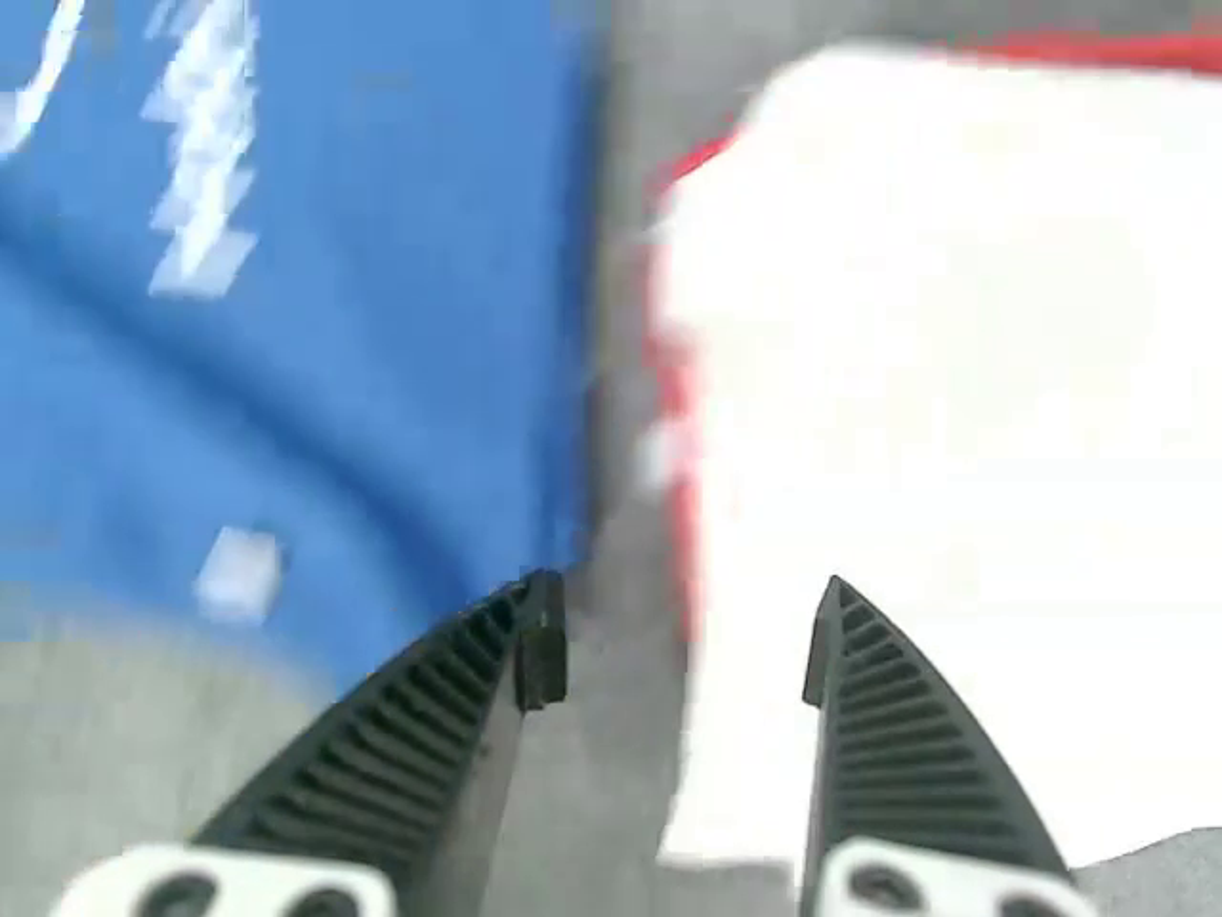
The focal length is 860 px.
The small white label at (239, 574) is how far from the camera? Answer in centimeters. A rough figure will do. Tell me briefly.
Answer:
The camera is 23 centimeters from the small white label at (239, 574).
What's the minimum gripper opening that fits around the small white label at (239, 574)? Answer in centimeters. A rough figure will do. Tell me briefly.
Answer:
That'd be about 2 centimeters.
